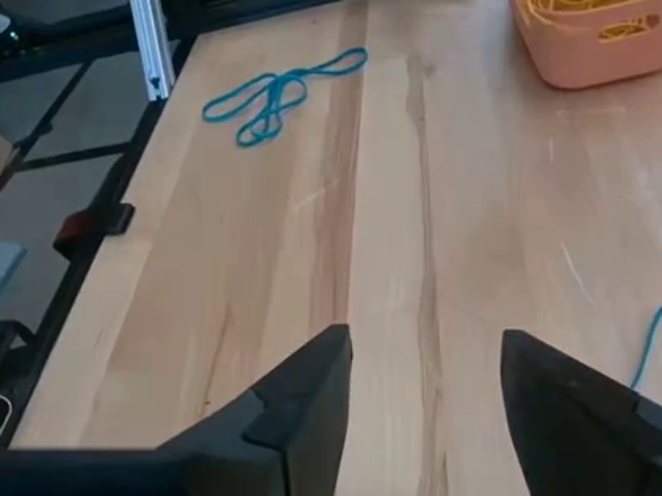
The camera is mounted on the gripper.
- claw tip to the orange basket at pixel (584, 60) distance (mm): 270
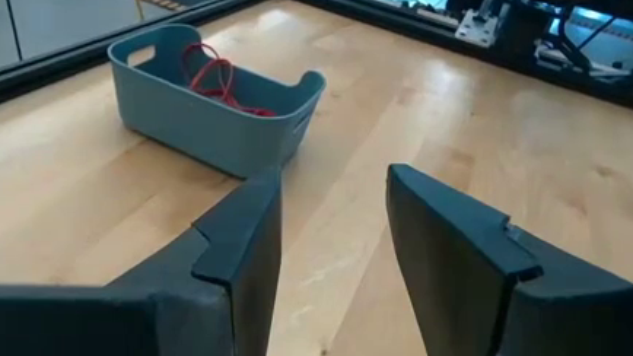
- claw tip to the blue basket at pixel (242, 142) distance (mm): 211
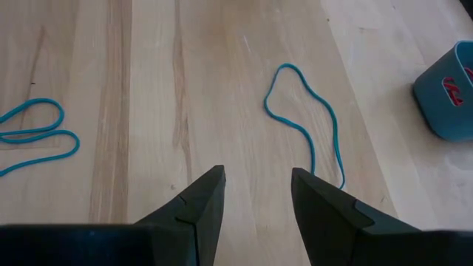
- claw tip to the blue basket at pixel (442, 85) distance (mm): 267
